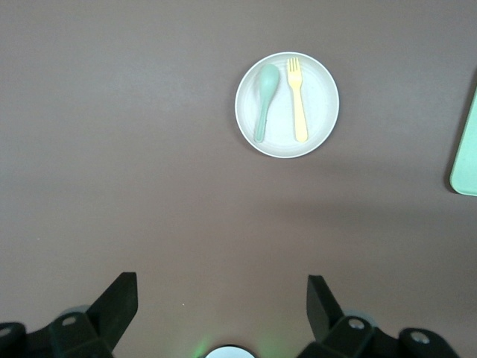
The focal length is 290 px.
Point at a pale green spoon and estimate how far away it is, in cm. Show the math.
Location: (269, 78)
Edges: (264, 136), (270, 64)
Apparent span = sqrt((270 - 264)^2 + (136 - 64)^2) = 72 px
Physical span: about 13.8 cm
Distance from the camera = focal length * physical span / apparent span = 290 * 13.8 / 72 = 55.6 cm
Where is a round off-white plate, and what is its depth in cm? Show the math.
Location: (320, 98)
Edges: (286, 52), (286, 157)
Apparent span = 157 - 52 = 105 px
Physical span: about 20.3 cm
Distance from the camera = focal length * physical span / apparent span = 290 * 20.3 / 105 = 56.1 cm
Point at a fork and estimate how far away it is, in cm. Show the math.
Location: (294, 71)
Edges: (293, 57), (301, 142)
Apparent span = sqrt((301 - 293)^2 + (142 - 57)^2) = 85 px
Physical span: about 16.3 cm
Distance from the camera = focal length * physical span / apparent span = 290 * 16.3 / 85 = 55.6 cm
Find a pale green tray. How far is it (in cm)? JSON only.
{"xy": [464, 171], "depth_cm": 58.2}
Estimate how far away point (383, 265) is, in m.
0.638
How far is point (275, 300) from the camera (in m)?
0.668
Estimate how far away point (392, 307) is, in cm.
65.7
